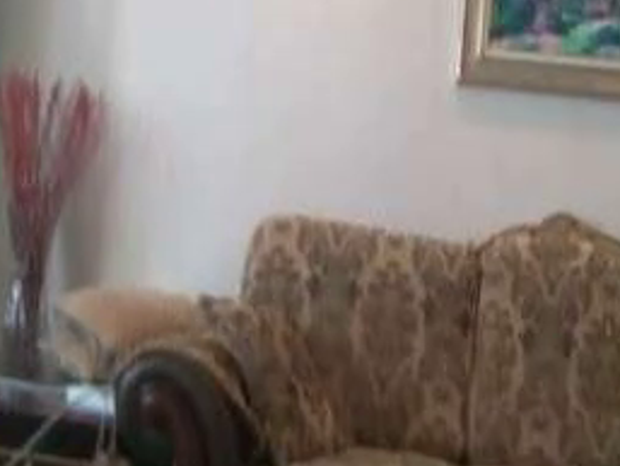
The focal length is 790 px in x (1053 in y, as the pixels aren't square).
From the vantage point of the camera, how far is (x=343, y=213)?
9.299 feet

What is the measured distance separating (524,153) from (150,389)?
1.451 meters

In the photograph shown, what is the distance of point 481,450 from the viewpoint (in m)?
2.322

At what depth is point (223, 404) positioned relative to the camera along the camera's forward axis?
1975 mm

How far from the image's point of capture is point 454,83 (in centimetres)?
277.4

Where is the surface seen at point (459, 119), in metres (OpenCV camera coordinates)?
(0.529, -0.301, 2.767)

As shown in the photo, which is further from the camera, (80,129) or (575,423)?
(80,129)

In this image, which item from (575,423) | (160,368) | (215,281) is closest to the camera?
(160,368)

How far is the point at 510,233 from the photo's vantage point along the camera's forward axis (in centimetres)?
254.9

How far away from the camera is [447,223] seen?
9.040ft

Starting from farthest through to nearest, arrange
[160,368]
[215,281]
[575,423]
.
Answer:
[215,281] > [575,423] > [160,368]

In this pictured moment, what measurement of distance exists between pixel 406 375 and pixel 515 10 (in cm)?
105.1

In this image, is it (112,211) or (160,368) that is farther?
(112,211)

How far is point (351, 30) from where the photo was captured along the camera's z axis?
285.4 centimetres

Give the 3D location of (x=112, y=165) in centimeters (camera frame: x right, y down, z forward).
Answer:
(-73.1, -18.7, 302.1)

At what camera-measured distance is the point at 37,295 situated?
2851 millimetres

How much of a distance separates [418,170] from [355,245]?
405mm

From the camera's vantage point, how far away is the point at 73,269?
9.937 ft

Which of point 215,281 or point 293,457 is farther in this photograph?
point 215,281

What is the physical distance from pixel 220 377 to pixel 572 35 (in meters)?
1.542

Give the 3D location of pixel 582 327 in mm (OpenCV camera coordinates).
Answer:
(837, 214, 2344)

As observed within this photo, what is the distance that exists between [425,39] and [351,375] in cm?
96.3

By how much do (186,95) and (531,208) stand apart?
129.0 cm
